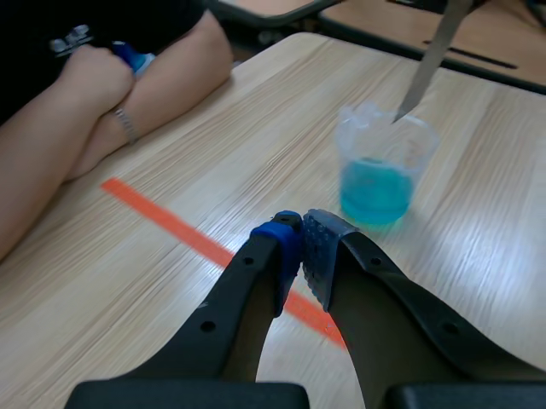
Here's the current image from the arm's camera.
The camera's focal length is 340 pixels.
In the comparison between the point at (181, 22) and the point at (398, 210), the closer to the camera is the point at (398, 210).
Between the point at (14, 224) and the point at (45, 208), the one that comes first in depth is the point at (14, 224).
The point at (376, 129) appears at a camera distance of 35.4cm.
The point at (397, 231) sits 35.0cm from the camera.
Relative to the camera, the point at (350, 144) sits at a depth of 35.0cm.
